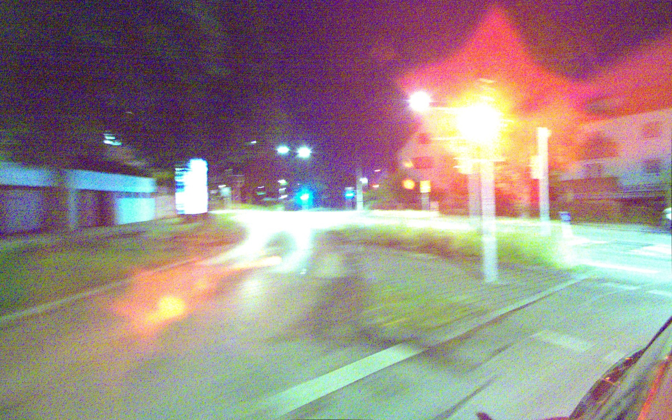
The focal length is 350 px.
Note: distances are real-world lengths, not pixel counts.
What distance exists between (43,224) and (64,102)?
1924 centimetres

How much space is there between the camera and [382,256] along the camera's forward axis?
30.7 ft

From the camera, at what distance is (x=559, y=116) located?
20.0 m

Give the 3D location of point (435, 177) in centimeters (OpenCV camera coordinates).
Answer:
(1238, -326, 4132)

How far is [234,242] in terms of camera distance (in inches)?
490

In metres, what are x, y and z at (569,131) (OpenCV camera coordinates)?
(13.38, -4.02, 19.56)

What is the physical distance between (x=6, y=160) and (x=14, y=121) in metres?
1.13

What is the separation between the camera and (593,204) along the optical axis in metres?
23.1

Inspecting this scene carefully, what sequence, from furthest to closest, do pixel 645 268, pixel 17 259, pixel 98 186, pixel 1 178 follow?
pixel 98 186 → pixel 1 178 → pixel 645 268 → pixel 17 259

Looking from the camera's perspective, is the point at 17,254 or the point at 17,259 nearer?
the point at 17,259

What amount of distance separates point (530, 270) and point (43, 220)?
2668 centimetres

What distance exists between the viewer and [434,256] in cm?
948

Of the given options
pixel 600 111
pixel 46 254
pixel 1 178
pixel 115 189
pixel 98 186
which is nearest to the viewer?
pixel 46 254

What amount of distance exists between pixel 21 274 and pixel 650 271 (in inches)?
482

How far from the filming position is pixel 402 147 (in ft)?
138

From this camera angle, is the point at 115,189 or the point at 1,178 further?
the point at 115,189

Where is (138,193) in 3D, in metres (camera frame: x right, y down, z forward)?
(-15.70, -0.99, 28.33)

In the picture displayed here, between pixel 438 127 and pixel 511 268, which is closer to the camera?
pixel 438 127

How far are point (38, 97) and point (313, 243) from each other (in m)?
8.30

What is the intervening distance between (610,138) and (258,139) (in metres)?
29.0

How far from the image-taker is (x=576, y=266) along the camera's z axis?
24.8 feet

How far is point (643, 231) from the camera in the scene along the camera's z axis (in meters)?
17.2

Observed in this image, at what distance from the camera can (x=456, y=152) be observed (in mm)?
10837
